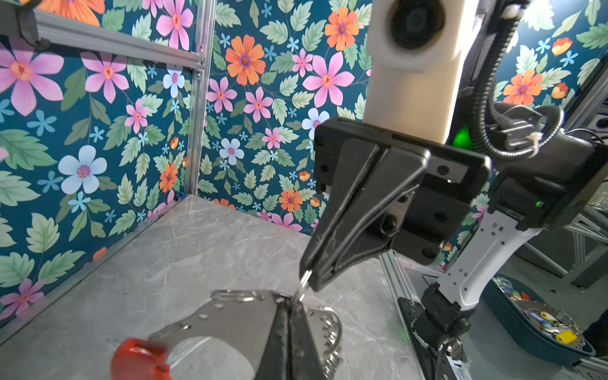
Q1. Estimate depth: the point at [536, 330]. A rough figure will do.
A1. Approx. 56 centimeters.

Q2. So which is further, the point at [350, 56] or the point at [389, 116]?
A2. The point at [350, 56].

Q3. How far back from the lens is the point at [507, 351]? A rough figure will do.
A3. Approx. 56 centimeters.

